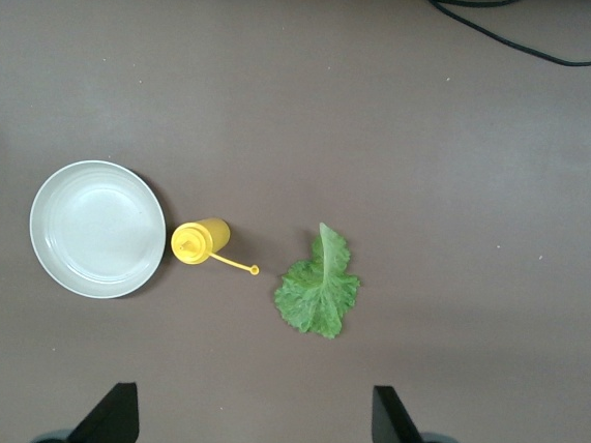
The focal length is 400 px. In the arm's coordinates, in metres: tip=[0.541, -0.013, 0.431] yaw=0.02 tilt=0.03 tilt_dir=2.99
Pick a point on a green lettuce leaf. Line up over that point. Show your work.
Green lettuce leaf: at (316, 294)
Where the gripper would land: (284, 257)
Error right in the image ≈ 0.046 m
Error up in the image ≈ -0.053 m
Image right, in the arm's axes = (cos(yaw), sin(yaw)) = (cos(0.02), sin(0.02)) = (1.000, 0.020)
Image up, in the arm's axes = (-sin(yaw), cos(yaw)) = (-0.020, 1.000)
Move = error right · image right + error up · image up = 0.046 · (1.000, 0.020) + (-0.053) · (-0.020, 1.000) = (0.047, -0.052) m
Goal = tip + move = (0.541, -0.013) + (0.047, -0.052) = (0.588, -0.065) m
Distance to move = √(0.047² + (-0.052)²) = 0.070 m
Lined up before moving (within 0.02 m)? 0.070 ≥ 0.02, so no
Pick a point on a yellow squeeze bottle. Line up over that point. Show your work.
Yellow squeeze bottle: at (196, 241)
Where the gripper would land: (284, 257)
Error right in the image ≈ -0.093 m
Error up in the image ≈ 0.038 m
Image right, in the arm's axes = (cos(yaw), sin(yaw)) = (cos(0.02), sin(0.02)) = (1.000, 0.020)
Image up, in the arm's axes = (-sin(yaw), cos(yaw)) = (-0.020, 1.000)
Move = error right · image right + error up · image up = -0.093 · (1.000, 0.020) + 0.038 · (-0.020, 1.000) = (-0.094, 0.036) m
Goal = tip + move = (0.541, -0.013) + (-0.094, 0.036) = (0.447, 0.023) m
Distance to move = √((-0.094)² + 0.036²) = 0.101 m
Lined up before moving (within 0.02 m)? 0.101 ≥ 0.02, so no
